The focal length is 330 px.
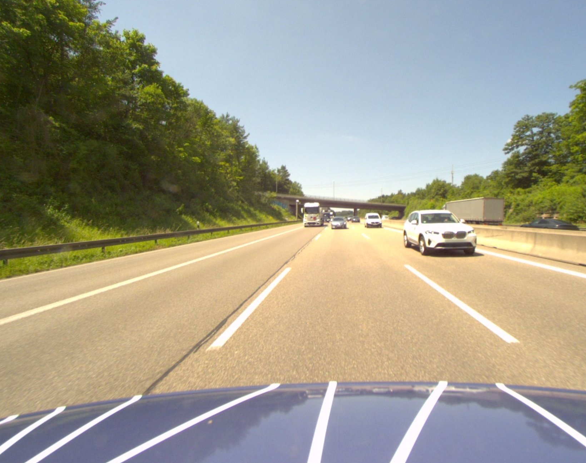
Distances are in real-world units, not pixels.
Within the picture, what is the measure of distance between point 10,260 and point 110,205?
1345cm

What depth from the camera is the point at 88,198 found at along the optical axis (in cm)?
2327

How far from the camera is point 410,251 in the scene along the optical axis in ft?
44.8

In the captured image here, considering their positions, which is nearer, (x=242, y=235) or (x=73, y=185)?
(x=73, y=185)

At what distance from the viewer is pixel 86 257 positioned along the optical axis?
13689 mm

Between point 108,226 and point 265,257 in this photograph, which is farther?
point 108,226

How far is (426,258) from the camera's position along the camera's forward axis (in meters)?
11.4

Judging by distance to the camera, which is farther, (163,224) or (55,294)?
(163,224)

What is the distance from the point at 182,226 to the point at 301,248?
48.5ft

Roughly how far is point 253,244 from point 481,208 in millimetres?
31327

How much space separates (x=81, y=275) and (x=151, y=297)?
16.6 ft

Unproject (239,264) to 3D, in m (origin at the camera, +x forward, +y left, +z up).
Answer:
(12.00, 1.82, -1.15)

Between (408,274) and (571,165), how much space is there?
70791 mm

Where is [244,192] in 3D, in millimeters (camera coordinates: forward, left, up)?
(64610, 8813, 7675)

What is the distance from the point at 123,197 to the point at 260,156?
50.4 metres

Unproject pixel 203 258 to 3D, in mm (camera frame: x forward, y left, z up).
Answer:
(14038, 3550, -1087)

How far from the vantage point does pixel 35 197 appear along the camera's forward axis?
19.1m

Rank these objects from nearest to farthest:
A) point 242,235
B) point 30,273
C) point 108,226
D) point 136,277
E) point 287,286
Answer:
1. point 287,286
2. point 136,277
3. point 30,273
4. point 108,226
5. point 242,235

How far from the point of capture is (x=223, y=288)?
8.05 metres

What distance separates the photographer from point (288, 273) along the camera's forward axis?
965 cm

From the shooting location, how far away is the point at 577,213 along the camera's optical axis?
113 ft

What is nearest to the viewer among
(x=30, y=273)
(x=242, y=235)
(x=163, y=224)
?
(x=30, y=273)

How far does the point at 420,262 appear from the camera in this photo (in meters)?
10.4
